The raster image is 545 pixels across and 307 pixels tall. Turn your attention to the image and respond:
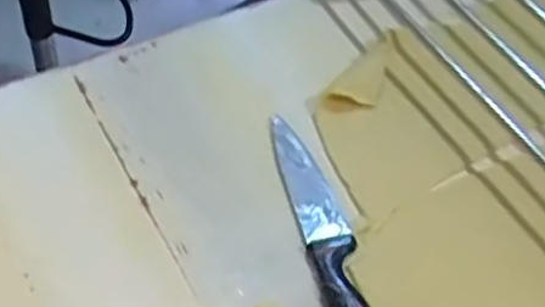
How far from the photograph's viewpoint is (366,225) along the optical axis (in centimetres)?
62.4

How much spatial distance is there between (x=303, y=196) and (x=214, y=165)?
0.08 meters

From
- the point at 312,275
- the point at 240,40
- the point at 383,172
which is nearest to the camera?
the point at 312,275

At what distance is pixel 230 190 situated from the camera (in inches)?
25.28

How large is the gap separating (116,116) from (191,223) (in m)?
0.13

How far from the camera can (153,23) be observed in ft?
7.11

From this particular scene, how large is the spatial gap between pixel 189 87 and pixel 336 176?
0.539ft

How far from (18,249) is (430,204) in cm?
33.4

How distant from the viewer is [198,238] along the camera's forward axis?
60.7cm

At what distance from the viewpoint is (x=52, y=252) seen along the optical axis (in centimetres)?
58.4

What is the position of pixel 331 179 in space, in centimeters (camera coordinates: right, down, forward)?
(5.0, 2.3, 65.0)

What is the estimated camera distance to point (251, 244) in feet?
1.99

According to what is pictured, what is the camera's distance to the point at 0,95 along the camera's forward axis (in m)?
0.69

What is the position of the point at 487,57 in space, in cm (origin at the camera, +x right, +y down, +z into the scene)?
(20.4, -9.0, 74.5)

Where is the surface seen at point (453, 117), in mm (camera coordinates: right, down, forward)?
(163, -32, 704)

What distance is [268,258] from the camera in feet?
1.97

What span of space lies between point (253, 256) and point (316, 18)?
29.2 cm

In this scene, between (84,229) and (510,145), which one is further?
(510,145)

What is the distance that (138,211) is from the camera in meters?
0.62

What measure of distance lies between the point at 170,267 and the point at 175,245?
20 mm

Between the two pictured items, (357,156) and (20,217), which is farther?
(357,156)

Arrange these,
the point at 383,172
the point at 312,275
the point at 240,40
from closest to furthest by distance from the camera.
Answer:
the point at 312,275, the point at 383,172, the point at 240,40

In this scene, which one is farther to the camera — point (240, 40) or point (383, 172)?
point (240, 40)
